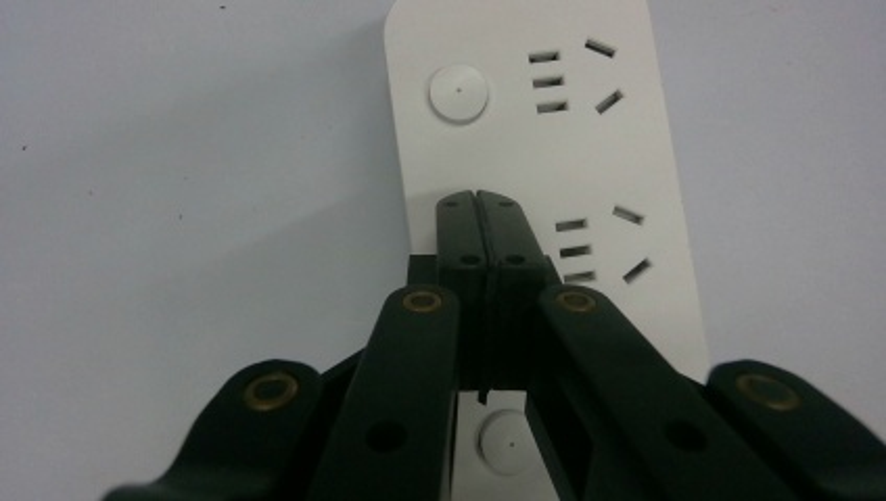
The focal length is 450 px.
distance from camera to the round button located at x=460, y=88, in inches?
Depth: 4 in.
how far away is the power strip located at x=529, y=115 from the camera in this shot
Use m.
About 0.11 m from the camera.
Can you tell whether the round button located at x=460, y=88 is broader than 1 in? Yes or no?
No.
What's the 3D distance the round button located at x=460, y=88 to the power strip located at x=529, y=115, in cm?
They're about 2 cm apart.
